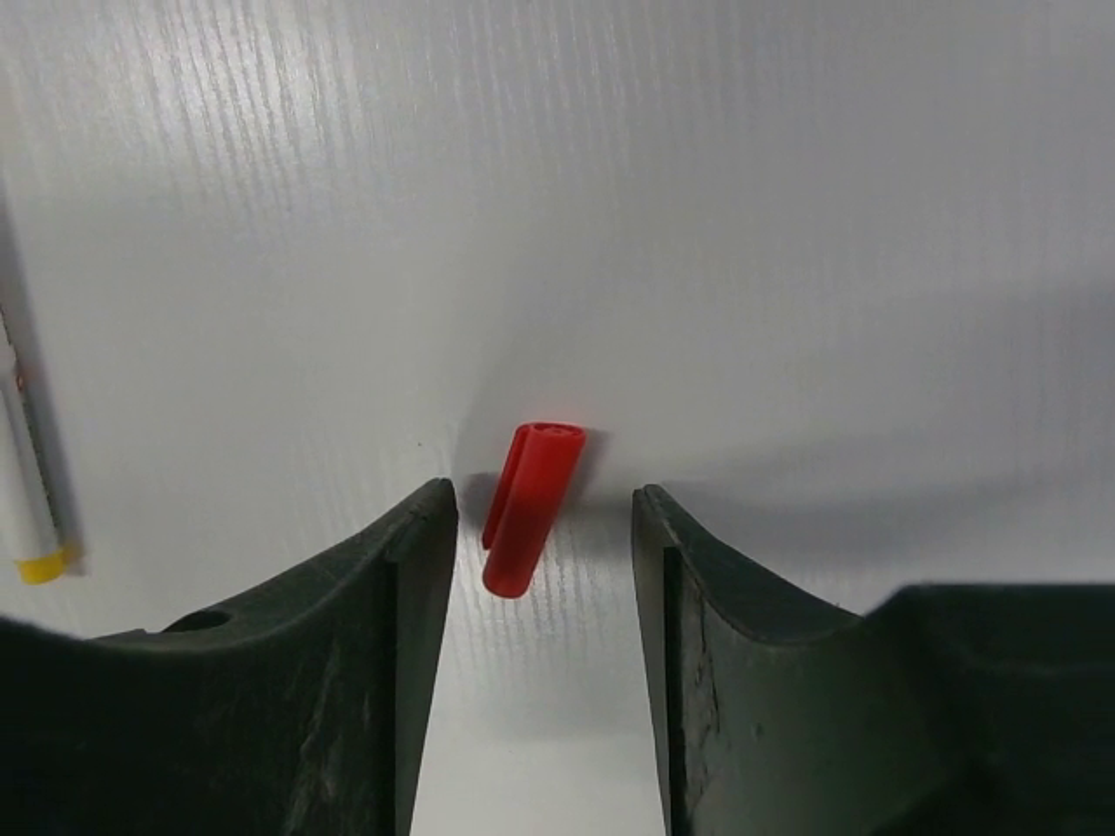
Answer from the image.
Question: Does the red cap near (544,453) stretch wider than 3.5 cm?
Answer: nope

